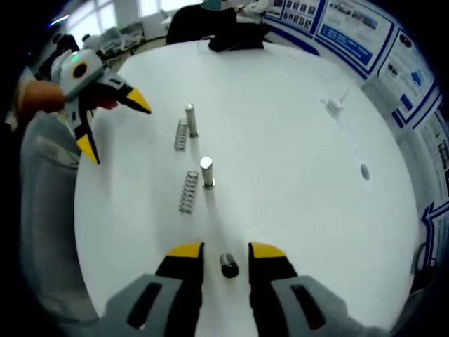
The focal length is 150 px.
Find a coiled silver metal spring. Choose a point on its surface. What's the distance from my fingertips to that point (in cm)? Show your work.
Where the fingertips would meet: pixel (231, 241), depth ≈ 12.5 cm
Coiled silver metal spring: pixel (187, 194), depth ≈ 18.1 cm
Forward = object depth - fingertip depth = 18.1 - 12.5 = 5.6 cm
Right of the fingertips ≈ -5.4 cm
Down from the fingertips ≈ -3.6 cm
Total distance = sqrt(forward^2 + right^2 + down^2) = sqrt(5.6^2 + (-5.4)^2 + (-3.6)^2) = 8.6 cm
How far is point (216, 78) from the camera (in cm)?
29.0
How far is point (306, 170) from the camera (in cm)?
21.0
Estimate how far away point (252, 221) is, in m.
0.175
